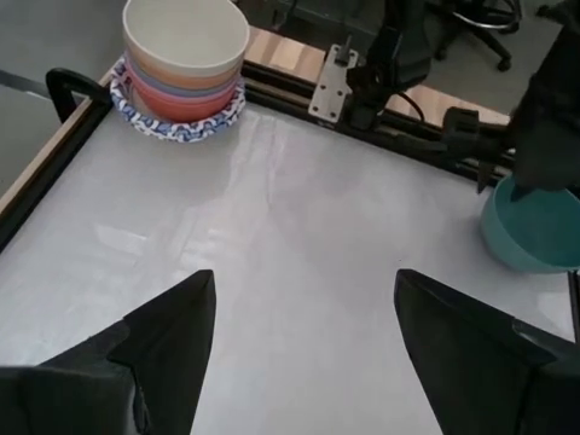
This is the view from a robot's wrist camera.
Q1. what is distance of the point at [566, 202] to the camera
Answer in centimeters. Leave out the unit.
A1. 56.8

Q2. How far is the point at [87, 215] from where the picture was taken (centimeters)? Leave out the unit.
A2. 48.4

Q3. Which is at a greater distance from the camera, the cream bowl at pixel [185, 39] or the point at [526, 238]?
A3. point at [526, 238]

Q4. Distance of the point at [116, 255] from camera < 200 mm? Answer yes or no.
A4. no

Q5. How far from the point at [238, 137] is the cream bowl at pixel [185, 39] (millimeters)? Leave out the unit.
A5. 167

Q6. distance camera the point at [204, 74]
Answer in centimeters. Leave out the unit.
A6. 46.0

